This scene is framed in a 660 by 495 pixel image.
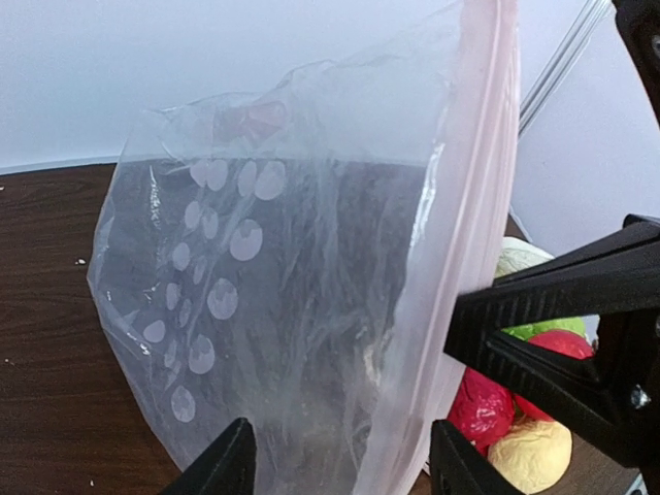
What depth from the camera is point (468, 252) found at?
3.33 inches

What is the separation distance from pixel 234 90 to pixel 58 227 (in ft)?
0.991

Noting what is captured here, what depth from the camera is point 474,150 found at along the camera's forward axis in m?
0.078

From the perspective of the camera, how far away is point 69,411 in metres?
0.231

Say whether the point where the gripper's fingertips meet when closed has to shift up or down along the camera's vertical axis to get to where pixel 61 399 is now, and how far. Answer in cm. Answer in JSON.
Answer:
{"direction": "down", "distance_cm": 7.9}

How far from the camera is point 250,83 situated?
43.7 cm

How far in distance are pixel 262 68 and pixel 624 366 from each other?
49.6 cm

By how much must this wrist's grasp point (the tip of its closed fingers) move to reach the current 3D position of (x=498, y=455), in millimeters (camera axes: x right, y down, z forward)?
(130, 108, 139)

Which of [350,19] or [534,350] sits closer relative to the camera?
[534,350]

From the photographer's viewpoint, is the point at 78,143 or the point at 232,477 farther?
the point at 78,143

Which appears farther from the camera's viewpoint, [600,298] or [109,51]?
[109,51]

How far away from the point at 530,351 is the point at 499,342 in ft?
0.043

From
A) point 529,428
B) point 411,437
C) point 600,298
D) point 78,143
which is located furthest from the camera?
point 78,143

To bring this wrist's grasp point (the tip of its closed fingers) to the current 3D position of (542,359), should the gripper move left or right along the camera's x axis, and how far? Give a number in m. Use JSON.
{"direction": "right", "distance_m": 0.062}

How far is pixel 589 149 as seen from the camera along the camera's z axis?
1.721 feet

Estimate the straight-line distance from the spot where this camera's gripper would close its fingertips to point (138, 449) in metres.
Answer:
0.256

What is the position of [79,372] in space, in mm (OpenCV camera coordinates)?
(-248, 110, 256)

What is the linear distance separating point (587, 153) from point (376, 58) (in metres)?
0.439

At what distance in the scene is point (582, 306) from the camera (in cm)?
7.2

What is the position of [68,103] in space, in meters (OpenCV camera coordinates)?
(-0.371, -0.212, 0.343)

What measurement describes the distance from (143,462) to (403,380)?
27.7 cm

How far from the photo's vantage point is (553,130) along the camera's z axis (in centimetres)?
59.1

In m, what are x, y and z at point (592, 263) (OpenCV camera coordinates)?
(0.069, 0.001, 0.077)

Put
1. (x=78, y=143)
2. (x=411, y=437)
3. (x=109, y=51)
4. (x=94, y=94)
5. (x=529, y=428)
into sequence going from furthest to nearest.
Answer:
(x=78, y=143) > (x=94, y=94) > (x=109, y=51) > (x=529, y=428) > (x=411, y=437)

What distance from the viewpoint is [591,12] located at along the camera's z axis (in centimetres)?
42.9

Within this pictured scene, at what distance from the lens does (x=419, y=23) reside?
1.410 ft

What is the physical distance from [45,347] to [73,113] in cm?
31.8
